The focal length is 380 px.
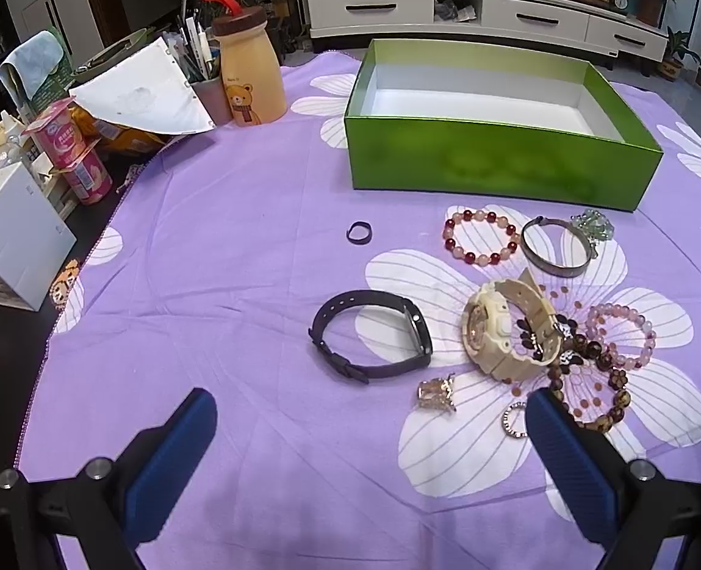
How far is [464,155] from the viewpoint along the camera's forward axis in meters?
0.277

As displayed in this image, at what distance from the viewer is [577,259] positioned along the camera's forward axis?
26.0cm

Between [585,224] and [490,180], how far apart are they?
0.091 metres

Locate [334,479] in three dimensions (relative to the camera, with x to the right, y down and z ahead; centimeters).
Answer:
(-1.0, 10.9, 19.0)

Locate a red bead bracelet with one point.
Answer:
(479,238)

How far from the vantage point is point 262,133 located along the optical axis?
1.310ft

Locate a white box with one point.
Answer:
[13, 238]

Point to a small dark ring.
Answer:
(359, 232)

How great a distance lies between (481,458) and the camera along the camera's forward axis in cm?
18.7

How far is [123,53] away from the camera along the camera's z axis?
382mm

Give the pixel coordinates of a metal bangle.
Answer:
(556, 256)

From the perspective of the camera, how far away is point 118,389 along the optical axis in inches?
9.12

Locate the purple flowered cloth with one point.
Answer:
(248, 274)

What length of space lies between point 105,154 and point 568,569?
0.595 m

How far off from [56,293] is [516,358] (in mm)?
407

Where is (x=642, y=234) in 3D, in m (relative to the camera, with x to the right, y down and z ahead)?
(0.269, -0.047, 0.268)

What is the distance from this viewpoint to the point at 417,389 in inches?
8.22

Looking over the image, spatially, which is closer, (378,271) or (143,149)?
(378,271)

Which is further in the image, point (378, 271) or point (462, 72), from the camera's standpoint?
point (462, 72)

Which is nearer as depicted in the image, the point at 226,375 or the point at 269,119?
the point at 226,375

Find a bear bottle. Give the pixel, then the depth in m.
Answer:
(251, 73), 0.365 m

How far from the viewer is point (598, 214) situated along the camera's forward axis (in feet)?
0.883

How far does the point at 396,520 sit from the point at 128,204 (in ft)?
1.284
